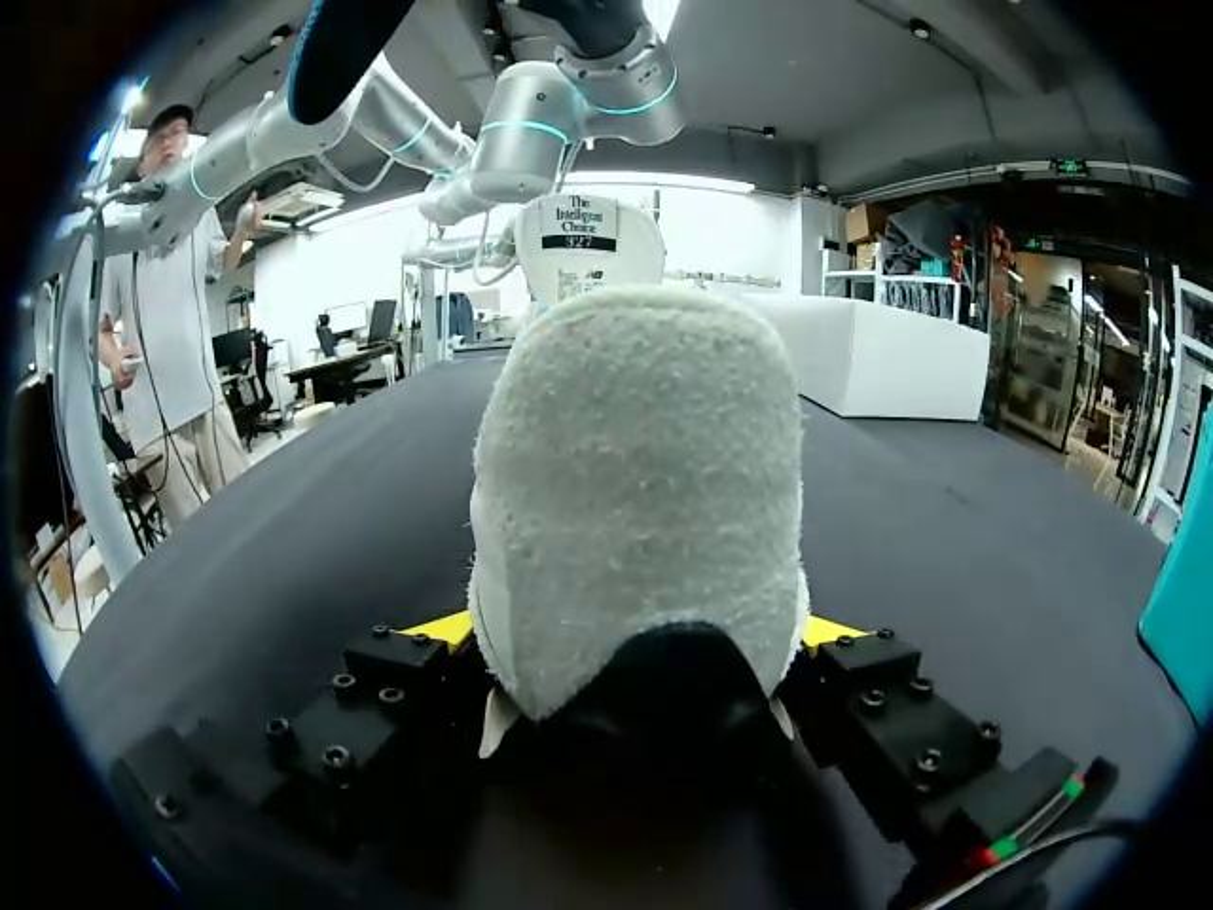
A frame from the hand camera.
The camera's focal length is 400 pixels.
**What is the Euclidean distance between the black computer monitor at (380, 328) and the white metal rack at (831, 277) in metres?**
4.794 metres

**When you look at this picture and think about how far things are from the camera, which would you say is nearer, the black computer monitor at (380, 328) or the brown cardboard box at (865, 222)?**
the black computer monitor

